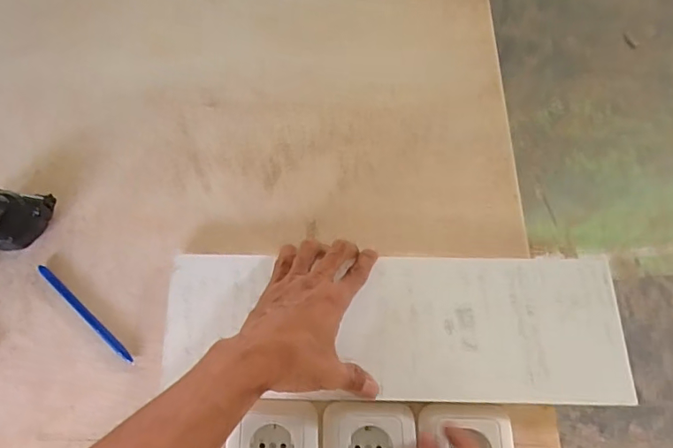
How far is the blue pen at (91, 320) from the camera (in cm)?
49.8
